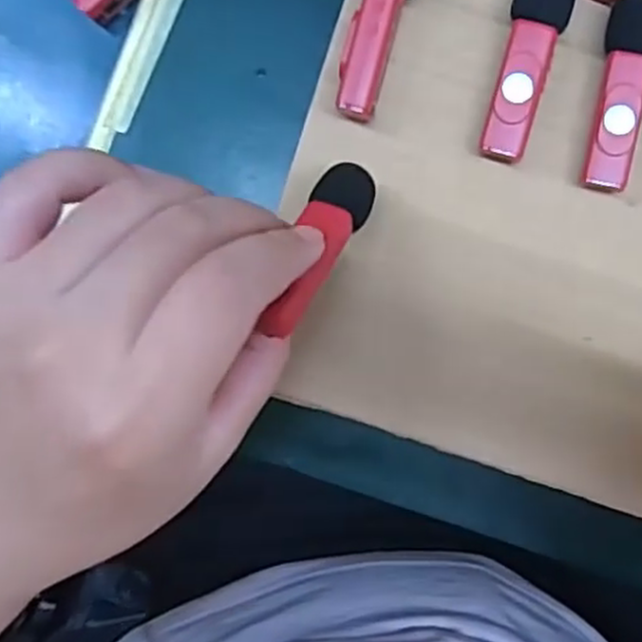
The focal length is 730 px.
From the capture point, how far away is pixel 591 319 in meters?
0.249

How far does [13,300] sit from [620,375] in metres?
0.190

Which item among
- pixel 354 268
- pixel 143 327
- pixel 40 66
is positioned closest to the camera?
pixel 143 327

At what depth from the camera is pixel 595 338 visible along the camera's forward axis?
24.9 centimetres

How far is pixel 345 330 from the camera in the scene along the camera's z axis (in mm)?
257

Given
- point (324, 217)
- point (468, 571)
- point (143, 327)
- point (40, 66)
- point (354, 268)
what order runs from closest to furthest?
point (143, 327), point (324, 217), point (354, 268), point (40, 66), point (468, 571)

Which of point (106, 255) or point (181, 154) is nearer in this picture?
point (106, 255)

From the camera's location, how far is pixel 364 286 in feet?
0.836

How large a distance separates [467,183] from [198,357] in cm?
12.0

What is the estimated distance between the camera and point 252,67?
0.325m

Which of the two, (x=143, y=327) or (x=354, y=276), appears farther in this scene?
(x=354, y=276)

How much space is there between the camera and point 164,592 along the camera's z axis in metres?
0.424

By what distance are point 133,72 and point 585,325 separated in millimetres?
218

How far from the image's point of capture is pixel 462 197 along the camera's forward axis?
24.9cm

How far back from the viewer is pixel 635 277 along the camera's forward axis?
0.245 metres

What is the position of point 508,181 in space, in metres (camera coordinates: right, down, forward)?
(0.067, -0.050, 0.248)

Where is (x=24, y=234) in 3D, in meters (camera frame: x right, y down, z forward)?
(-0.074, -0.023, 0.197)

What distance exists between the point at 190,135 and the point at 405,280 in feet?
0.435

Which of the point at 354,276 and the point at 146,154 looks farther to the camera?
the point at 146,154

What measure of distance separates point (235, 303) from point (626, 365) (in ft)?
0.475

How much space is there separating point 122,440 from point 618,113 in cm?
18.0

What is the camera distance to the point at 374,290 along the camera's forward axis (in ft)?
0.835

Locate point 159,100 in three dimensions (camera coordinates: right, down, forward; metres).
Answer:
(-0.068, -0.097, 0.325)
